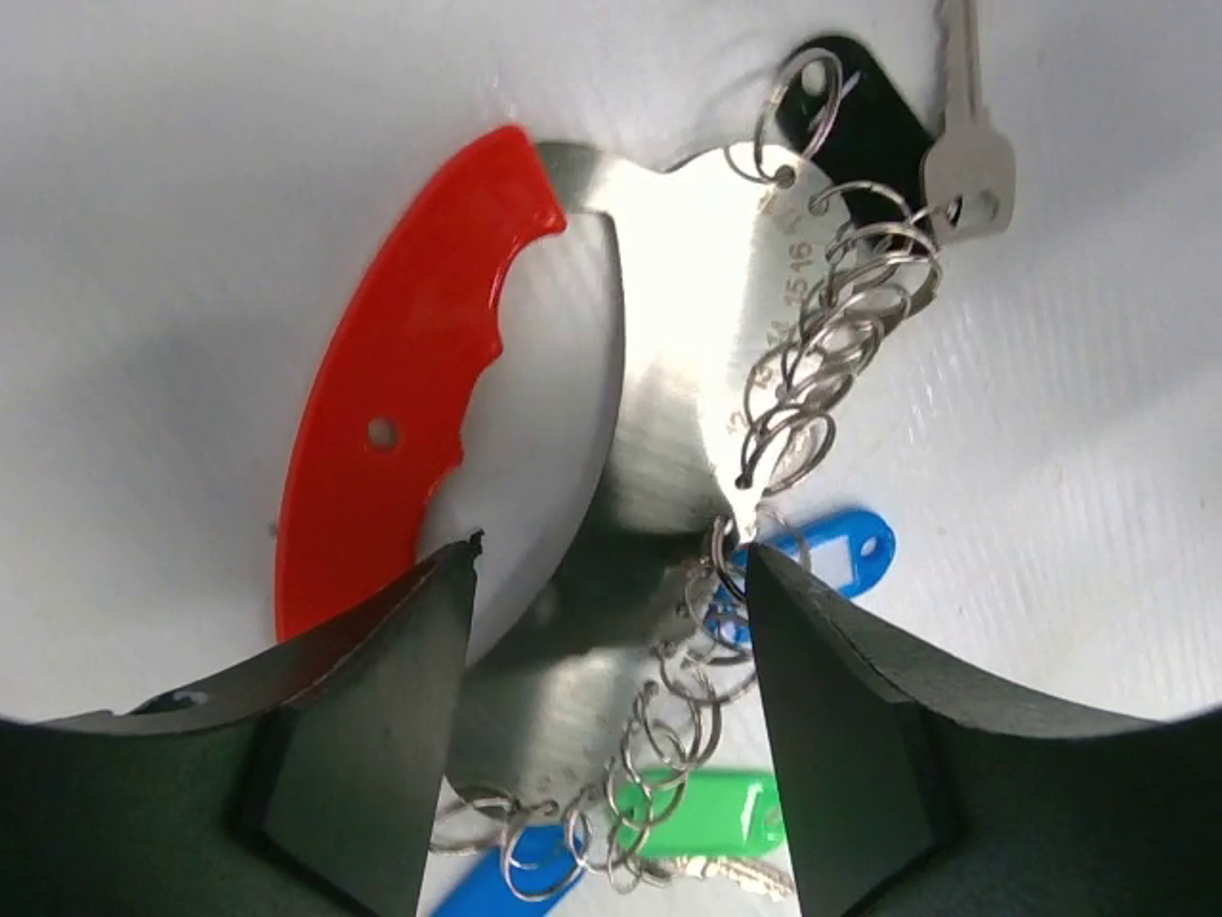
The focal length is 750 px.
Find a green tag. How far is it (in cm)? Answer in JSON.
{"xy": [728, 816], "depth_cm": 18.2}
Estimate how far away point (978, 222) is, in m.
0.154
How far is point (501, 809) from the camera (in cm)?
16.8
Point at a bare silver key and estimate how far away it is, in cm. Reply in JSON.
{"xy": [969, 176], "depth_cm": 15.0}
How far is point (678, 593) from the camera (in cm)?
16.1
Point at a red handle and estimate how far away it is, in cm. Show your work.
Location: (375, 449)
Edges: (329, 351), (465, 412)
Apparent size = √((465 - 329)² + (412 - 351)²) = 149 px
Physical size ≈ 2.5 cm
Depth = focal length · physical size / apparent size = 750 · 2.5 / 149 = 12.6 cm
